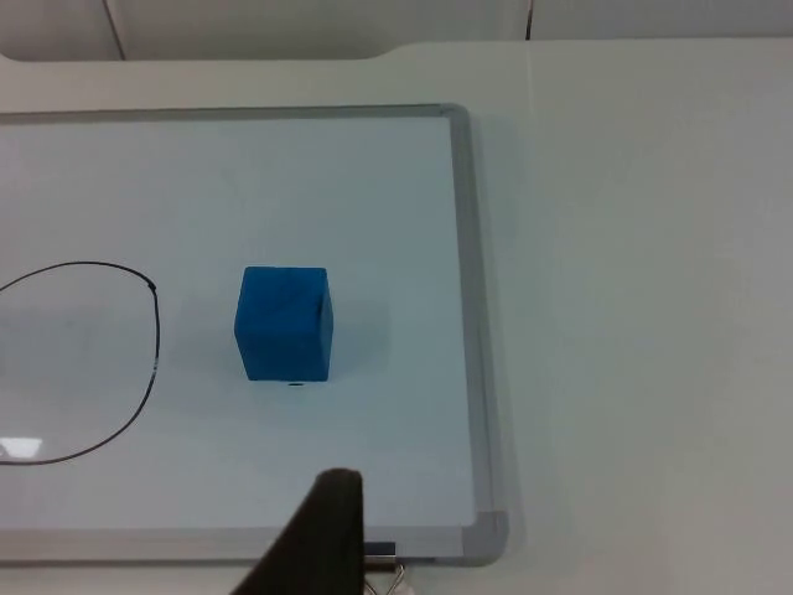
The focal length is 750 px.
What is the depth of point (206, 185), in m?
0.570
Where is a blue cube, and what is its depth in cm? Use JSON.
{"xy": [285, 312], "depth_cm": 41.8}
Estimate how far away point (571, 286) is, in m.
0.497
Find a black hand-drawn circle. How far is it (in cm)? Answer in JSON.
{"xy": [76, 263], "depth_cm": 52.1}
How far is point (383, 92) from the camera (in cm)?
65.1
